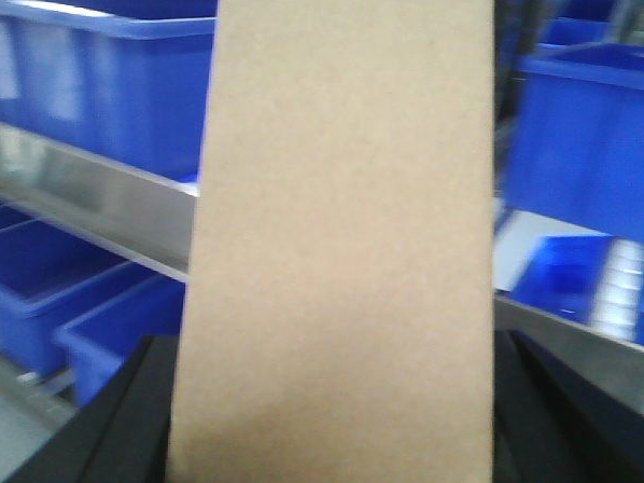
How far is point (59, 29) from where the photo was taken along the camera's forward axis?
553 millimetres

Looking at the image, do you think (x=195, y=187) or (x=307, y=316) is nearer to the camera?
(x=307, y=316)

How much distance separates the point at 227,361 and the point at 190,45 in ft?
1.73

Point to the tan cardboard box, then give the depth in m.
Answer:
(340,230), 0.081 m

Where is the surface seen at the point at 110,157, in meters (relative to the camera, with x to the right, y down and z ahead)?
(-0.235, -0.093, 0.592)

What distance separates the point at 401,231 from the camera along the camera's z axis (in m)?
0.08

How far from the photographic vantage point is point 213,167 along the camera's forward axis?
0.08 meters

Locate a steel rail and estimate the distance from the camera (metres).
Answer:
[85, 187], 0.623 metres

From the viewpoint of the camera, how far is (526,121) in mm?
581

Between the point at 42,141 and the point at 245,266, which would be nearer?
the point at 245,266

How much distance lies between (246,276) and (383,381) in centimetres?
2.6

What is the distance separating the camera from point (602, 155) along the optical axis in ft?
1.80

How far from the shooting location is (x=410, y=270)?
0.08 meters

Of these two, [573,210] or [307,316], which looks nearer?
[307,316]

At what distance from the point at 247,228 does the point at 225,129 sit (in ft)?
0.05

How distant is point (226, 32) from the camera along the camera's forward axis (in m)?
0.09

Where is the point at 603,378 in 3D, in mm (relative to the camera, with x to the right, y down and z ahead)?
(220, 107, 425)

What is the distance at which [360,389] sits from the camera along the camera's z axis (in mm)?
83

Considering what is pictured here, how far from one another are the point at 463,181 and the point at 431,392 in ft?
0.11
